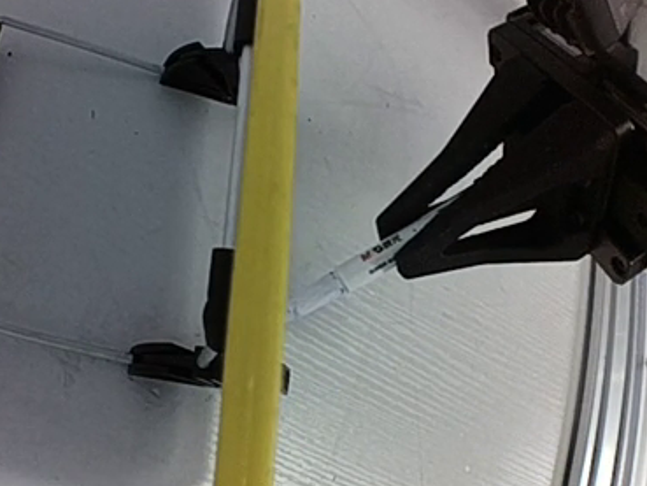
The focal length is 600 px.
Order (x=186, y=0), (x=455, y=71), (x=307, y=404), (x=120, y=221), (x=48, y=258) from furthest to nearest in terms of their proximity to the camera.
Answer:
1. (x=455, y=71)
2. (x=186, y=0)
3. (x=307, y=404)
4. (x=120, y=221)
5. (x=48, y=258)

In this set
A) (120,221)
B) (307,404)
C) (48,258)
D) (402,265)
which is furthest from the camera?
(307,404)

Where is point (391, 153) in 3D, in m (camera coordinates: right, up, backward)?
(0.044, 0.057, -0.379)

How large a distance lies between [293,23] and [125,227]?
0.224 m

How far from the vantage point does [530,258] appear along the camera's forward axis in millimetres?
217

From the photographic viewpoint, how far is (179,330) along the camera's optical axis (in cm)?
27.2

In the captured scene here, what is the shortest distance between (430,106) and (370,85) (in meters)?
0.052

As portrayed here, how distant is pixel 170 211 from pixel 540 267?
0.276m

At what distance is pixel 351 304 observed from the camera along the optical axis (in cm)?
32.7

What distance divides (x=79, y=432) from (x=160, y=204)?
0.117 meters

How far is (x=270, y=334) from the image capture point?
0.057 meters

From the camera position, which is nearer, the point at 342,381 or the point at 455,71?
the point at 342,381

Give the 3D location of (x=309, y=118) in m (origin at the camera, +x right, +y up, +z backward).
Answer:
(-0.008, 0.075, -0.354)

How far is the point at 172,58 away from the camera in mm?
306

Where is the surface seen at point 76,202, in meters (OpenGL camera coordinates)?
(-0.116, 0.018, -0.264)

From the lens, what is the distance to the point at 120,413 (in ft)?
0.806

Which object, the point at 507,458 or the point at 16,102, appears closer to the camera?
the point at 16,102

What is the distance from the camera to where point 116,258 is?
0.267 meters

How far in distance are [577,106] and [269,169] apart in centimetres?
15.8

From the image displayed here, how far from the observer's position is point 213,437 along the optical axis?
0.867ft

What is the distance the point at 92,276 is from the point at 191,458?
9.6cm

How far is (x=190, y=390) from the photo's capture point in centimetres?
26.6

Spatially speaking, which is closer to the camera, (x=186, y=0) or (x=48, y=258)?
(x=48, y=258)
